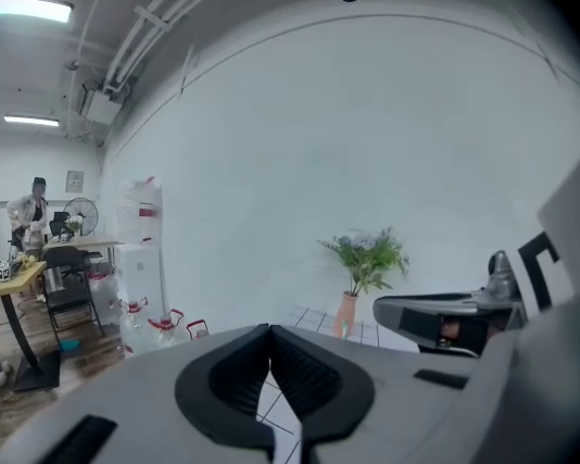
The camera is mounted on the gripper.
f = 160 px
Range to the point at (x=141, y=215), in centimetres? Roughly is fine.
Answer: It's about 92 centimetres away.
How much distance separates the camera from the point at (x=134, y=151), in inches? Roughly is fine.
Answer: It's 55 inches away.
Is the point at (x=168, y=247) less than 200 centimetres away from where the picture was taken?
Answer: Yes
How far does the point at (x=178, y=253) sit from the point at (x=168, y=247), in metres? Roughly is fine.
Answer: The distance is about 0.15 metres.
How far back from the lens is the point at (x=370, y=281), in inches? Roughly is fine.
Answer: Maybe 18 inches.
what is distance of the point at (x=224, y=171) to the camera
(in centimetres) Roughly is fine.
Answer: 77 centimetres from the camera.
